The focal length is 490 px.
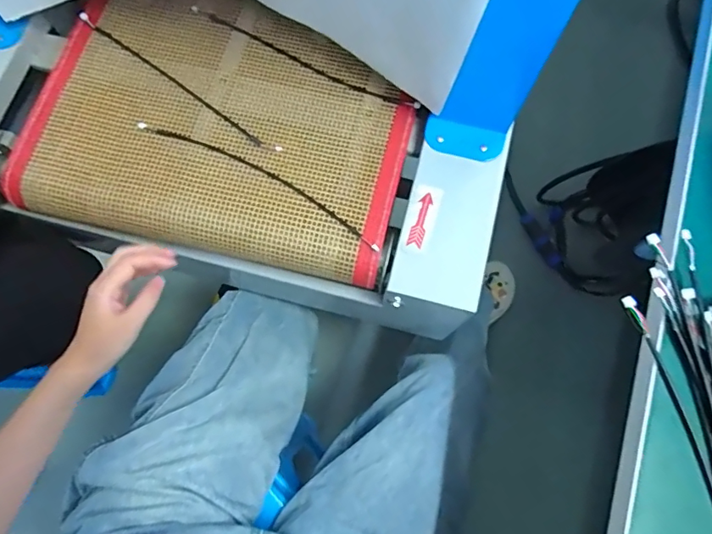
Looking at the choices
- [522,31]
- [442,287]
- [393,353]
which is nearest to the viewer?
[522,31]

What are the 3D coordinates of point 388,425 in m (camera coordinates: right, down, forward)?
(0.038, 0.183, 0.564)

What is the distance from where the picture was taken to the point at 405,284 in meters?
0.453

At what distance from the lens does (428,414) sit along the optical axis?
1.840ft

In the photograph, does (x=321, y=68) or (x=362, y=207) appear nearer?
(x=362, y=207)

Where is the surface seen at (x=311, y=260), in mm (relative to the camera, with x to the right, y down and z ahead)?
(-44, -6, 484)

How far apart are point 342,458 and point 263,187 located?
1.046 ft

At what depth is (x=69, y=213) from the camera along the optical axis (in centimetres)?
51.1

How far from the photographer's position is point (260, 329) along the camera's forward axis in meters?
0.611

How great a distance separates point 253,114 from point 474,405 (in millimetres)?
423

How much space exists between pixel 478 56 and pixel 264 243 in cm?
26.2

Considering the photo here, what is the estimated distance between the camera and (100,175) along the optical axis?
506 mm

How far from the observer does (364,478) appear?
0.529 meters

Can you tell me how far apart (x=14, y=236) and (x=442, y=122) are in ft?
1.696

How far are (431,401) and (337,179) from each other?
0.280 metres

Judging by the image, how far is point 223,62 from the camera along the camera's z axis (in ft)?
1.747

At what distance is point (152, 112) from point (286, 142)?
146mm

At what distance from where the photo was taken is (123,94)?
0.518m

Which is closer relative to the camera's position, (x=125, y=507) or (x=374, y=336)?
(x=125, y=507)

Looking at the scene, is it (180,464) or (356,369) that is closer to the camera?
(180,464)

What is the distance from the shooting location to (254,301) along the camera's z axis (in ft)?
2.091

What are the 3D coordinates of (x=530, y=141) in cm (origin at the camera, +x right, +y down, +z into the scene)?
(37.8, -27.3, 105.7)

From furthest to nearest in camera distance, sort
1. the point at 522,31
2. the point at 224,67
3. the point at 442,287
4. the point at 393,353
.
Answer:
1. the point at 393,353
2. the point at 224,67
3. the point at 442,287
4. the point at 522,31
